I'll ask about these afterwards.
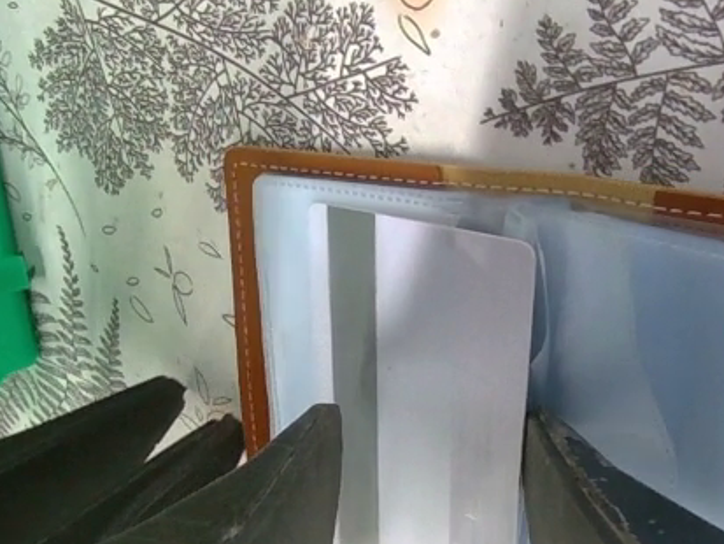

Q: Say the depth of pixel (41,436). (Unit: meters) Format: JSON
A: {"result_m": 0.183}
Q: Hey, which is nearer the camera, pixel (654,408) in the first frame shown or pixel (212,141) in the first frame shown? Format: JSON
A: {"result": "pixel (654,408) in the first frame shown"}
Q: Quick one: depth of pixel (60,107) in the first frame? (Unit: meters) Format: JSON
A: {"result_m": 0.218}
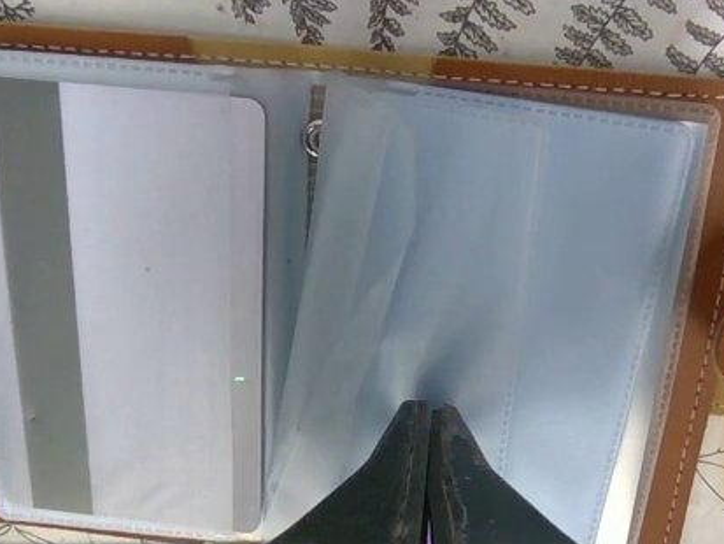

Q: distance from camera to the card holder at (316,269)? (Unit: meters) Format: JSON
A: {"result_m": 0.147}
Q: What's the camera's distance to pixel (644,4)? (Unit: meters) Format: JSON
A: {"result_m": 0.129}
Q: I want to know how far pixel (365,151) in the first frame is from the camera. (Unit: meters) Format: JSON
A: {"result_m": 0.164}
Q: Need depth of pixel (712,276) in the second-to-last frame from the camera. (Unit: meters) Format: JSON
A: {"result_m": 0.116}
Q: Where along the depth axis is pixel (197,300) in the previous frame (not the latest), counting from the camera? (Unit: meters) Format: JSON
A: {"result_m": 0.205}
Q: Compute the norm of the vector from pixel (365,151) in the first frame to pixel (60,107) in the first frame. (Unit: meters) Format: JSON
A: {"result_m": 0.100}
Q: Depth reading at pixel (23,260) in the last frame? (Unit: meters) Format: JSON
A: {"result_m": 0.149}
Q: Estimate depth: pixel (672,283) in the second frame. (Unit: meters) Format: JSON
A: {"result_m": 0.135}
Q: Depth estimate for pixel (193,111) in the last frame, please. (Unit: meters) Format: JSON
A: {"result_m": 0.136}
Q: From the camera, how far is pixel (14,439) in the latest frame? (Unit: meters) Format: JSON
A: {"result_m": 0.160}
